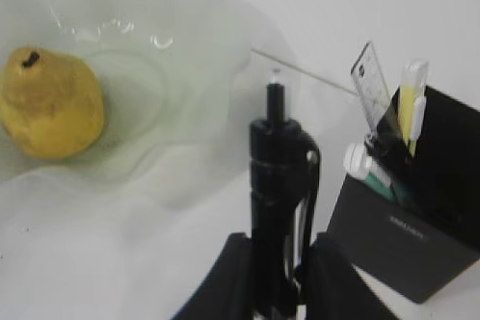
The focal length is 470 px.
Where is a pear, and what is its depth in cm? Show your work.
Location: (48, 103)
Endpoints: (35, 157), (61, 53)
Apparent size = √((61 - 35)² + (157 - 53)²) = 107 px
Actual size ≈ 7.0 cm
Distance from the camera = focal length × actual size / apparent size = 470 × 7.0 / 107 = 30.7 cm
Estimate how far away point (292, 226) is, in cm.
11.0
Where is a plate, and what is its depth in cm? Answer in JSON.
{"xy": [166, 41], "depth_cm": 39.4}
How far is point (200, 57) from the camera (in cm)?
37.1
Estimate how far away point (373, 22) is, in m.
0.425
